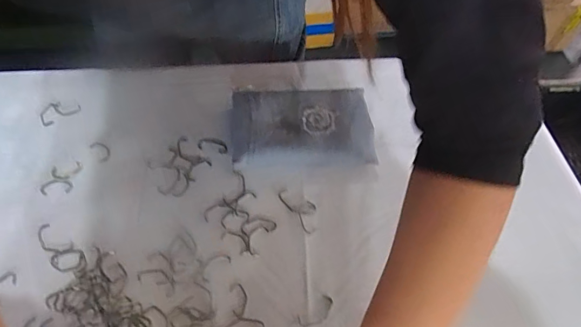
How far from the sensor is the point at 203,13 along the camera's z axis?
582mm

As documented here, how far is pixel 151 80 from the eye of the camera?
532mm

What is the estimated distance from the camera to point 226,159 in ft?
1.568

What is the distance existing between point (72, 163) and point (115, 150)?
0.049 meters

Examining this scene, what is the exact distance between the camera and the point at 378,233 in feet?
1.377

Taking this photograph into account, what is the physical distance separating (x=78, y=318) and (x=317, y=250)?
0.764ft

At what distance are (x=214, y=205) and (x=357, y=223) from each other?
0.155 metres

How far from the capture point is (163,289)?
1.280 feet

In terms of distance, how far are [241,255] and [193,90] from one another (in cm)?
23.5

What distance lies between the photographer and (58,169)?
0.460 metres

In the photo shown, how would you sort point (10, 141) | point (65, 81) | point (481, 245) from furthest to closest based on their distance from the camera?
1. point (65, 81)
2. point (10, 141)
3. point (481, 245)

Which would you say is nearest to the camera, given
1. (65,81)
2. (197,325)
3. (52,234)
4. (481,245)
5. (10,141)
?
(481,245)

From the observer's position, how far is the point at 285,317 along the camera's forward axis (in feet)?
1.246

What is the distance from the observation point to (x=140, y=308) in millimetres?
380

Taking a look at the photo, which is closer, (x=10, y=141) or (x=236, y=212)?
(x=236, y=212)

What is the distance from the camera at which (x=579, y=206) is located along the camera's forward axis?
17.94 inches

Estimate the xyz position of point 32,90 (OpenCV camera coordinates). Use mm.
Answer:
(-330, -93, 519)

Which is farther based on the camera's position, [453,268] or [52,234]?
[52,234]

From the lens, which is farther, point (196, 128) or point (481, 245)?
point (196, 128)

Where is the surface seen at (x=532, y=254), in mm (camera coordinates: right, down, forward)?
(250, 95, 421)

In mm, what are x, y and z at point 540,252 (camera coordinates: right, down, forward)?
(258, 92, 420)

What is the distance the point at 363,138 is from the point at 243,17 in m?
0.262

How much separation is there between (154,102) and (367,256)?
320 millimetres
